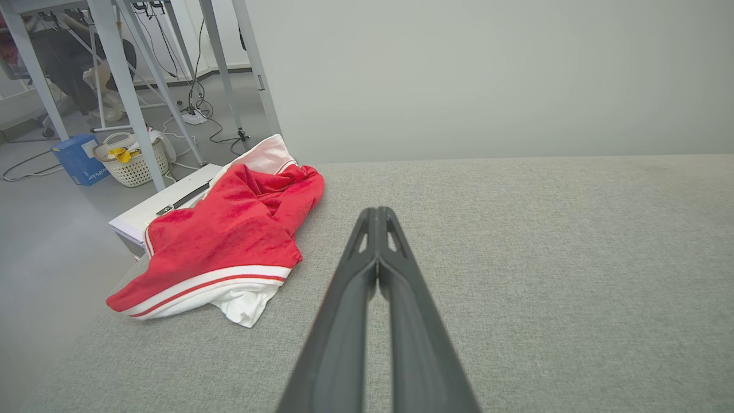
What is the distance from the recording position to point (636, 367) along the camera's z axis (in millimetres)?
180

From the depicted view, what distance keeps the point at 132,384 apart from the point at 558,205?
17.16 inches

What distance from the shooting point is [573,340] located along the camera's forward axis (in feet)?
0.653

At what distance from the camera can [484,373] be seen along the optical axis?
0.190 metres

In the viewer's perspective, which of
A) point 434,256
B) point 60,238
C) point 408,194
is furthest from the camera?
point 60,238

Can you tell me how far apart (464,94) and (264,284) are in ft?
1.661

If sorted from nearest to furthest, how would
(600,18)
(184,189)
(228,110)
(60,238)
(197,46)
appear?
1. (600,18)
2. (184,189)
3. (60,238)
4. (228,110)
5. (197,46)

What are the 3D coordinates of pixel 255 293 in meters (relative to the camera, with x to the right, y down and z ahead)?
(-0.098, 0.085, 0.245)

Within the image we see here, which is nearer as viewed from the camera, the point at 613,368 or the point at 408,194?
the point at 613,368

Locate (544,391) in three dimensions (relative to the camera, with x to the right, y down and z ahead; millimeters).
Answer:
(118, 128, 178)

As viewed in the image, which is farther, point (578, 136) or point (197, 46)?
point (197, 46)

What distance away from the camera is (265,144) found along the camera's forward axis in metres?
0.363

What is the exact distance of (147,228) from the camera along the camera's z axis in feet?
0.937

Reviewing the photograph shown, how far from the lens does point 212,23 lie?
3.596 ft

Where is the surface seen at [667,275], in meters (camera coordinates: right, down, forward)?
(0.262, 0.067, 0.229)

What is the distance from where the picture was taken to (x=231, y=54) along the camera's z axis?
86.17 inches

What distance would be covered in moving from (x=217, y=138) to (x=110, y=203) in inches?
20.60

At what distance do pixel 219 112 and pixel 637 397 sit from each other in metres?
1.931

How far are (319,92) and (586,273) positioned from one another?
0.551 m

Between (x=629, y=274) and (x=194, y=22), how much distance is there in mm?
2752

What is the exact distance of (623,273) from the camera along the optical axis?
0.235 metres

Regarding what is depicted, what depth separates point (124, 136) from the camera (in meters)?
1.132

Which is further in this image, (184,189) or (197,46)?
(197,46)
